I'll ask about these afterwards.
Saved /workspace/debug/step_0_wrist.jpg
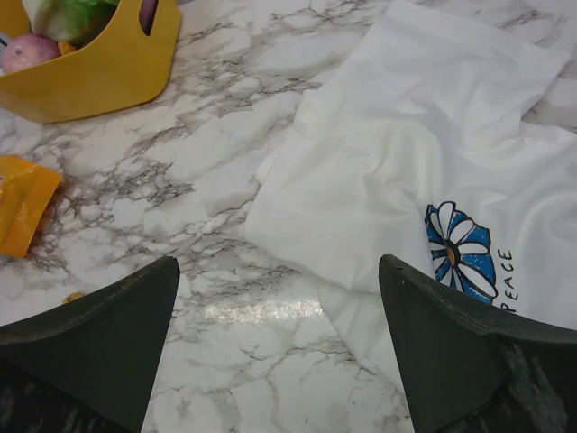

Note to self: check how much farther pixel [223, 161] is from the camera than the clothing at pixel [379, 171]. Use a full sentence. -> Along the optical axis, pixel [223, 161] lies beyond the clothing at pixel [379, 171] by 12.7 centimeters.
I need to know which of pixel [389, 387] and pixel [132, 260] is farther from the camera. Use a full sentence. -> Of the pair pixel [389, 387] and pixel [132, 260], the one farther out is pixel [132, 260].
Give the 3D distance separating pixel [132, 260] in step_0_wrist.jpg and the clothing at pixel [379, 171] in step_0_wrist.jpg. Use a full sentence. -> As the crow flies, pixel [132, 260] in step_0_wrist.jpg to the clothing at pixel [379, 171] in step_0_wrist.jpg is 30.9 centimeters.
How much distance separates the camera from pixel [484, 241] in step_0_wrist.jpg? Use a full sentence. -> The range from the camera to pixel [484, 241] in step_0_wrist.jpg is 25.6 centimeters.
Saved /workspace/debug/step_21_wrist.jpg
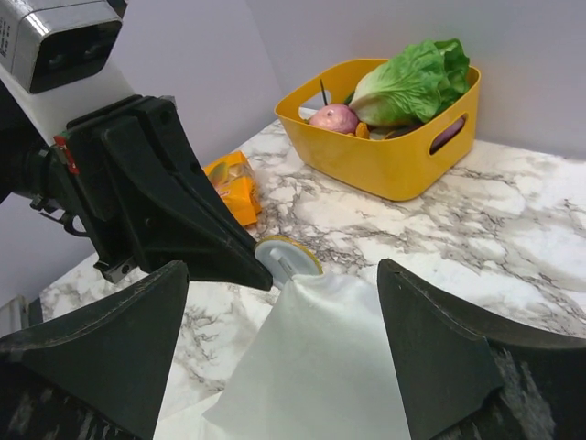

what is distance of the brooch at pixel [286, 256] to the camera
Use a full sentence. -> The brooch at pixel [286, 256] sits 19.8 centimeters from the camera.
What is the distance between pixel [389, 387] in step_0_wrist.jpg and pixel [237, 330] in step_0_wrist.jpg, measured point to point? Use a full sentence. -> The Euclidean distance from pixel [389, 387] in step_0_wrist.jpg to pixel [237, 330] in step_0_wrist.jpg measures 15.0 centimeters.
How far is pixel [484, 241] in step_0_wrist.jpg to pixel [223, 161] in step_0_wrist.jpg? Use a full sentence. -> Pixel [484, 241] in step_0_wrist.jpg and pixel [223, 161] in step_0_wrist.jpg sit about 29.1 centimeters from each other.
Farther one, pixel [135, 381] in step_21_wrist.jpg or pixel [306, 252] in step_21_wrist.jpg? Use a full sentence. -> Given pixel [135, 381] in step_21_wrist.jpg and pixel [306, 252] in step_21_wrist.jpg, the farther one from the lens is pixel [306, 252] in step_21_wrist.jpg.
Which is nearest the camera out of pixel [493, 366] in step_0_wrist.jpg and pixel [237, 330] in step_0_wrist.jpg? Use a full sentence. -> Between pixel [493, 366] in step_0_wrist.jpg and pixel [237, 330] in step_0_wrist.jpg, the lens is nearest to pixel [493, 366] in step_0_wrist.jpg.
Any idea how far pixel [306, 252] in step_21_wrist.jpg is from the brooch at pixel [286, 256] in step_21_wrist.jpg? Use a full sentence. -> The direct distance between pixel [306, 252] in step_21_wrist.jpg and the brooch at pixel [286, 256] in step_21_wrist.jpg works out to 1.2 centimeters.
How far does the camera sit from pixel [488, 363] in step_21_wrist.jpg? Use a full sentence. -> Pixel [488, 363] in step_21_wrist.jpg is at a depth of 6.4 centimeters.
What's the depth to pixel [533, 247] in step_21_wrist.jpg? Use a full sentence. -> The camera is separated from pixel [533, 247] in step_21_wrist.jpg by 39.9 centimeters.
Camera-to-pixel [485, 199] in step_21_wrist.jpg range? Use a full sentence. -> The photo places pixel [485, 199] in step_21_wrist.jpg at a depth of 47.3 centimeters.
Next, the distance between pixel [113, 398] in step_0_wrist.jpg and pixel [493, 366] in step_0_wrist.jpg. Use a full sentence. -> The distance of pixel [113, 398] in step_0_wrist.jpg from pixel [493, 366] in step_0_wrist.jpg is about 9.4 centimeters.
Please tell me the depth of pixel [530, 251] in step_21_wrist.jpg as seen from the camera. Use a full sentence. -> The range from the camera to pixel [530, 251] in step_21_wrist.jpg is 39.5 centimeters.
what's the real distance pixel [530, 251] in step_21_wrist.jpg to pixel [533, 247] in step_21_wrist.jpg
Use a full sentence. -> Between pixel [530, 251] in step_21_wrist.jpg and pixel [533, 247] in step_21_wrist.jpg, the distance is 0.8 centimeters.
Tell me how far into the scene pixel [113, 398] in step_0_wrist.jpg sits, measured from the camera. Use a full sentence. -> Pixel [113, 398] in step_0_wrist.jpg appears at a camera distance of 9.5 centimeters.
